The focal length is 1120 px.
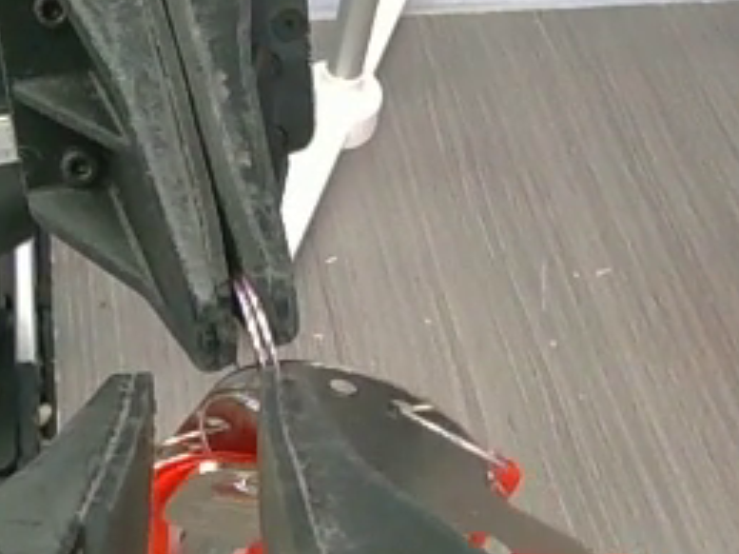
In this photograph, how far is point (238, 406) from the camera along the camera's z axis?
0.161 m

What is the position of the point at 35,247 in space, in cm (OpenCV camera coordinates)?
(-19.9, -1.8, 65.1)

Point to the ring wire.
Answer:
(258, 318)

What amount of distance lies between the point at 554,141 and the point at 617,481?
0.251 metres

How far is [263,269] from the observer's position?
15.5 centimetres

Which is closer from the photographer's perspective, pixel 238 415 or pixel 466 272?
pixel 238 415

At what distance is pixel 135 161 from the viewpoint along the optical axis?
0.545ft

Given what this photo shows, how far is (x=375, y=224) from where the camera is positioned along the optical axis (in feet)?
2.314

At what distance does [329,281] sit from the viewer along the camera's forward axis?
0.673 metres

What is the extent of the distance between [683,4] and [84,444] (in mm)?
843

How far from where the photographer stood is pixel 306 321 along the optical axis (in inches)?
25.77

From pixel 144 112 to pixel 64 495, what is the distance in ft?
0.254

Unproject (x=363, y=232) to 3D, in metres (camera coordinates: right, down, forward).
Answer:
(-0.005, -0.027, 0.701)

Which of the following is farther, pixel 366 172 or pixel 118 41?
pixel 366 172

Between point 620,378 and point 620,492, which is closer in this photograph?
point 620,492

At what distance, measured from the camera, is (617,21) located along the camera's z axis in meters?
0.860

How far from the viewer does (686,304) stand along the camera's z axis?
2.305ft

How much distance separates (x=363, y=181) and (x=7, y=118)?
0.519 m
